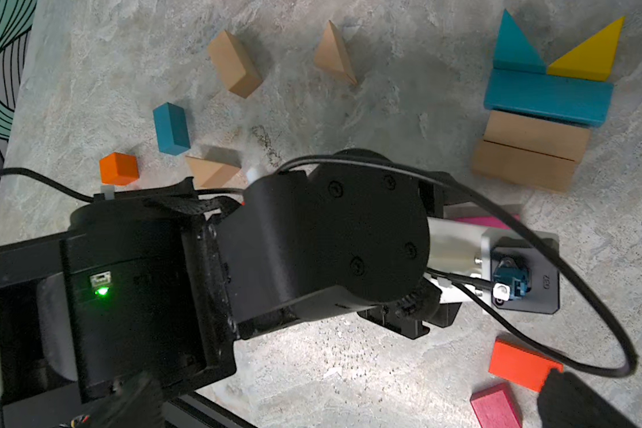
Query: Would pushing the teal bar at (549, 101) to the left, as seen from the camera, move it toward the tan wedge at (335, 56)?
(A) no (B) yes
Result: (B)
Query: If a laser pointer's dot moved from the teal wedge at (514, 48) to the small teal block at (170, 127) on a screen displaying this picture, would it travel right or left?
(A) right (B) left
Result: (B)
Query: If a gripper meant to grasp the rightmost of the tan wedge at (335, 56) or the teal wedge at (514, 48) in the image slipped onto the other one, which did it end up grasping?
(A) the tan wedge (B) the teal wedge
Result: (A)
Query: Listing them right to left as the camera sees them, which should I name first, the small teal block at (170, 127) or the teal bar at (549, 101)?
(A) the teal bar (B) the small teal block
Result: (A)
